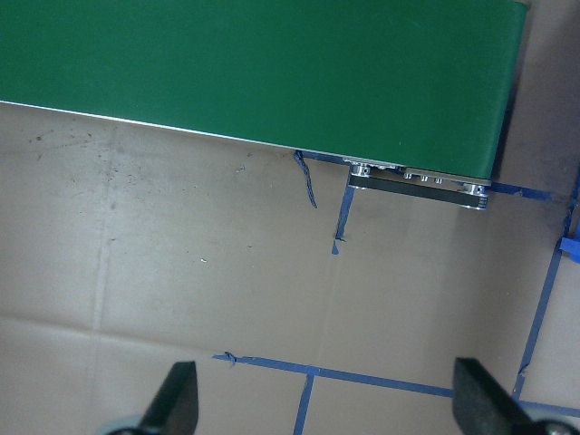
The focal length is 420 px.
Say the depth of pixel (359, 35). Roughly is fine.
36 cm
Say the depth of pixel (534, 213). Roughly is fine.
45 cm
Say the depth of pixel (408, 85). Roughly is fine.
37 cm
Say the depth of pixel (436, 339). Roughly is fine.
47 cm
